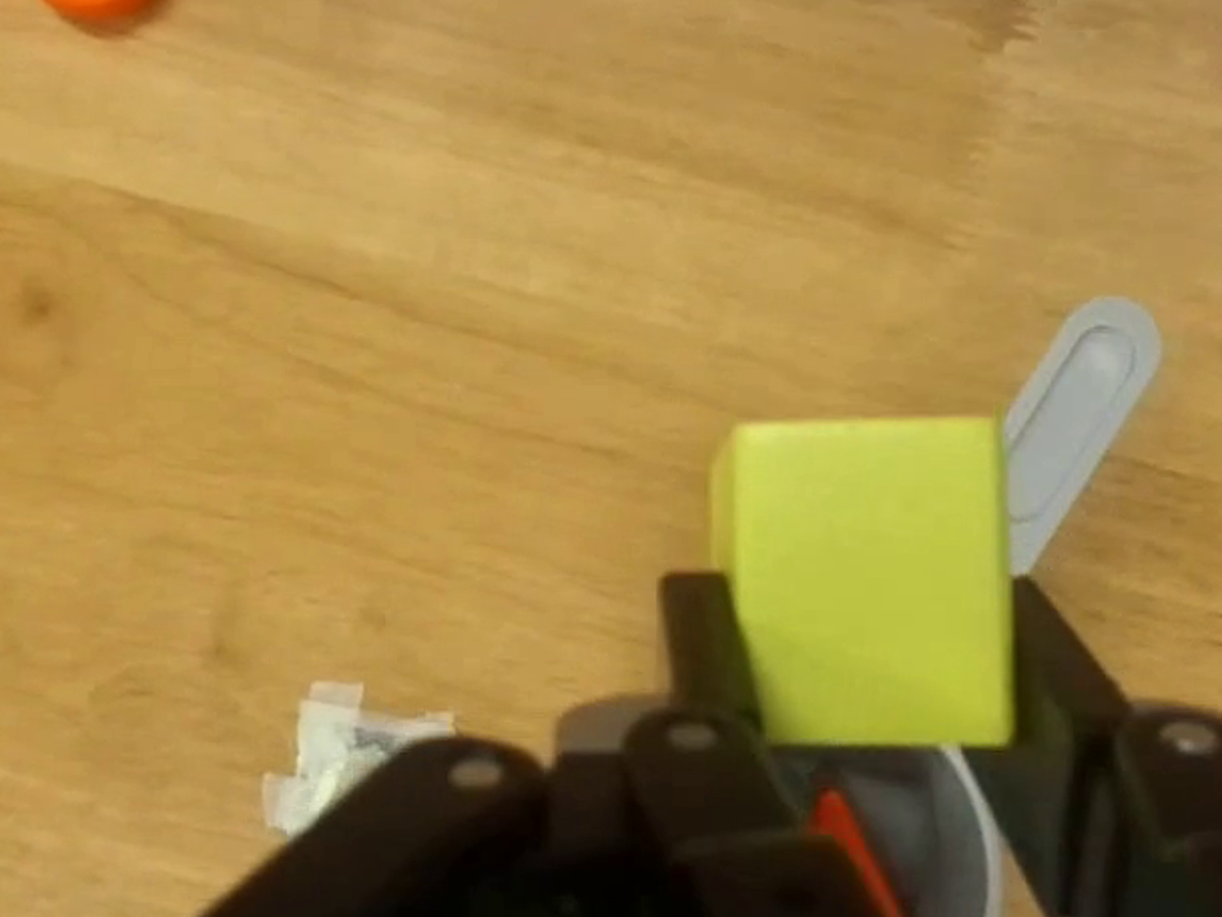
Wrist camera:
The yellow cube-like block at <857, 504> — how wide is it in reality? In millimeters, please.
28
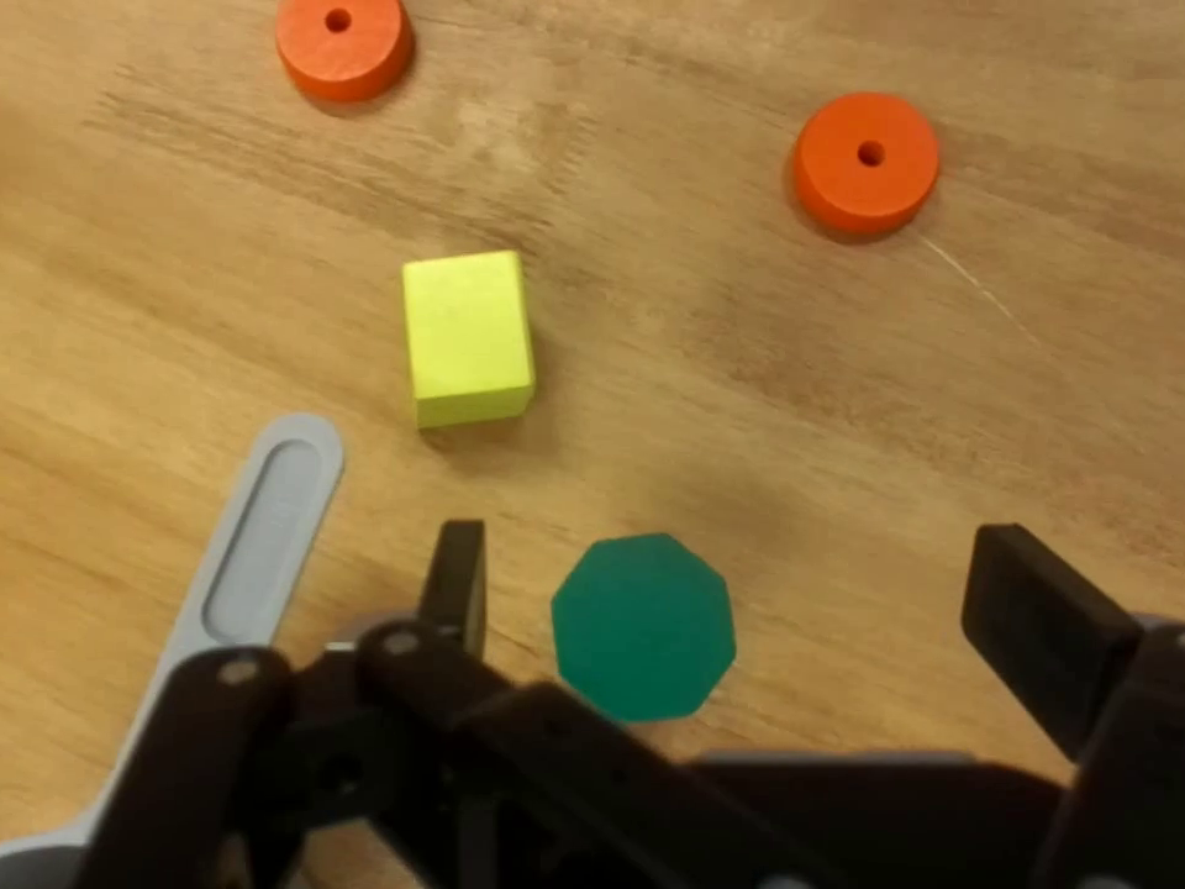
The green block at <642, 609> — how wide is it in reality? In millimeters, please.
37
